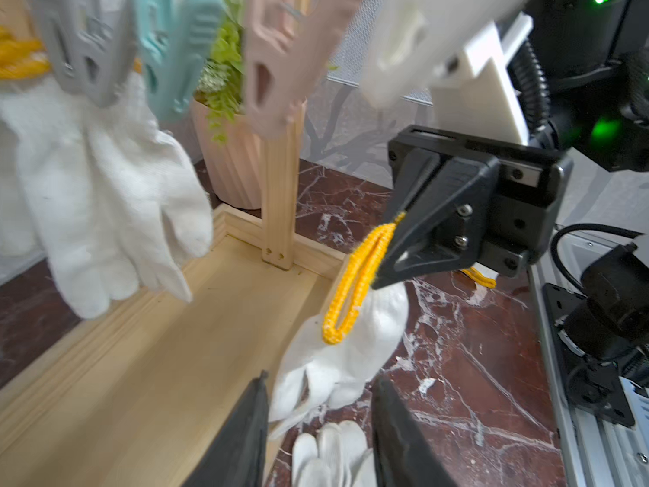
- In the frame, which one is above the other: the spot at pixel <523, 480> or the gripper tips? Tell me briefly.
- The gripper tips appear above the spot at pixel <523, 480> in the frame.
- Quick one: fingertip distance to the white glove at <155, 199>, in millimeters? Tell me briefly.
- roughly 174 mm
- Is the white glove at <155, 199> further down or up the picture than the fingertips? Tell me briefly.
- In the picture, the white glove at <155, 199> appears further up.
